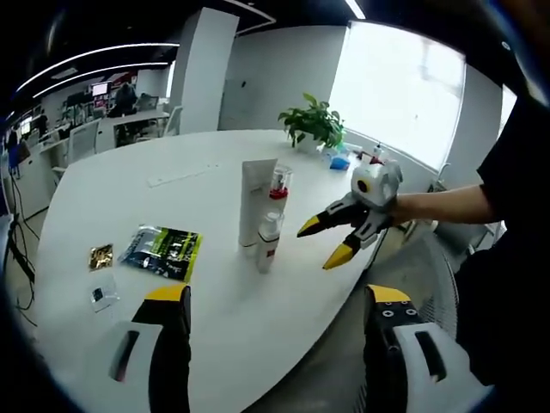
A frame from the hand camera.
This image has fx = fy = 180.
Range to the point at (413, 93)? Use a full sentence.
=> The distance between the lens and the point at (413, 93) is 1.45 m.
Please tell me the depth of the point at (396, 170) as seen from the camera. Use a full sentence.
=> The point at (396, 170) has a depth from the camera of 0.23 m.
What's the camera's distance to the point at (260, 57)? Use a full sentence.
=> The distance from the camera to the point at (260, 57) is 2.46 m.
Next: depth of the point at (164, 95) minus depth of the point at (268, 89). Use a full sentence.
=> Relative to the point at (268, 89), the point at (164, 95) is further back by 1.48 m.
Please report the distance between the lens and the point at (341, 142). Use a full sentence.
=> The point at (341, 142) lies at roughly 1.21 m from the camera.
